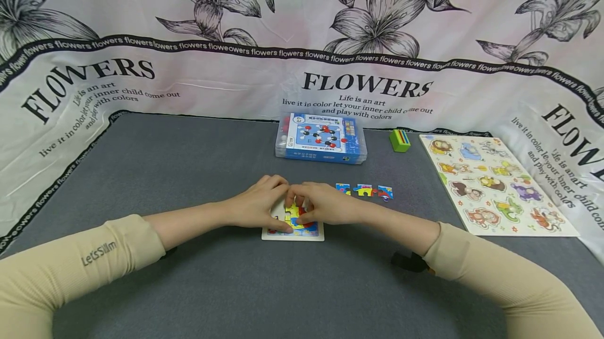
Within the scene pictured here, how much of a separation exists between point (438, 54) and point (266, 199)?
1.558 feet

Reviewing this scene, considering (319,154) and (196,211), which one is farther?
(319,154)

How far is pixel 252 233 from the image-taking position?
401 millimetres

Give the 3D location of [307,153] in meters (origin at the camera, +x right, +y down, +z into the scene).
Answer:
(0.022, -0.041, 0.502)

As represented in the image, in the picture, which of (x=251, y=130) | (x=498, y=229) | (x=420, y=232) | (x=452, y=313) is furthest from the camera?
(x=251, y=130)

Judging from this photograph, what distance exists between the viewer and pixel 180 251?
37.2cm

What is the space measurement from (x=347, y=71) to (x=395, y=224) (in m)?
0.377

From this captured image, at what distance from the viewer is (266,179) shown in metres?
0.424

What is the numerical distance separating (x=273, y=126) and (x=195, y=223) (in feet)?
1.177

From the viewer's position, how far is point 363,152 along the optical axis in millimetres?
499

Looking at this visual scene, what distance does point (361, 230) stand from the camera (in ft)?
1.390

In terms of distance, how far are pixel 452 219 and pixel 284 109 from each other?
0.451 metres

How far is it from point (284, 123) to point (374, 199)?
0.278 meters

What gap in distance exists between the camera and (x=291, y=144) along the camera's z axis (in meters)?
0.498

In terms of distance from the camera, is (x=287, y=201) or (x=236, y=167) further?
(x=236, y=167)

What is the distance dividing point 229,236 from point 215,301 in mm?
105

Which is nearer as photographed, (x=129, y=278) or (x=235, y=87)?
(x=129, y=278)

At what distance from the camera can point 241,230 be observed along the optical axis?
40.1 centimetres

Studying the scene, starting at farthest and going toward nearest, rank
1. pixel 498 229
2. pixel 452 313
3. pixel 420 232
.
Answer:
1. pixel 498 229
2. pixel 452 313
3. pixel 420 232

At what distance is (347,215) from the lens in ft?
1.130

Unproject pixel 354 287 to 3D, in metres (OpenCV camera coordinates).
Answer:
(0.090, 0.205, 0.359)

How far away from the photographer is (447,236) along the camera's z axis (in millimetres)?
292

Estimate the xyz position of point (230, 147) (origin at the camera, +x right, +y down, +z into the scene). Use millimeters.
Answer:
(-156, -58, 530)
